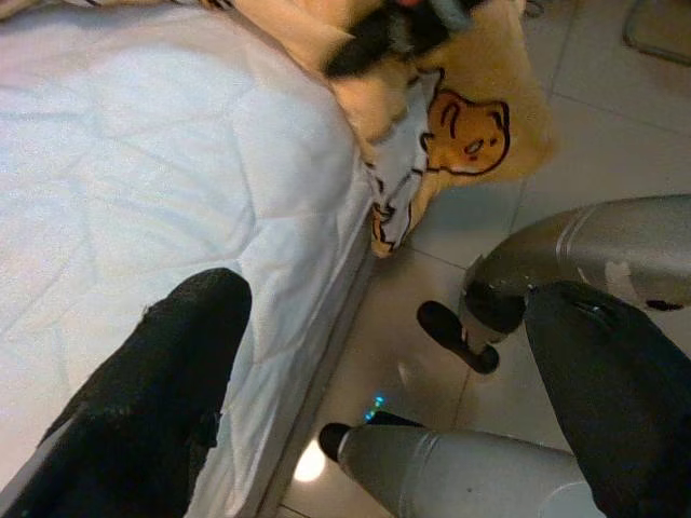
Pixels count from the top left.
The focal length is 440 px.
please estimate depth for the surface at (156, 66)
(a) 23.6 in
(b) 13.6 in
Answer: b
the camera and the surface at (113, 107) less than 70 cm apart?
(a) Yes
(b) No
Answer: a
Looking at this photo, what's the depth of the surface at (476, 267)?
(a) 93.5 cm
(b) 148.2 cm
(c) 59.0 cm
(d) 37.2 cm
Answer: c
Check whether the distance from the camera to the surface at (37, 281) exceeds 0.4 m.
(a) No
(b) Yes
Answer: a
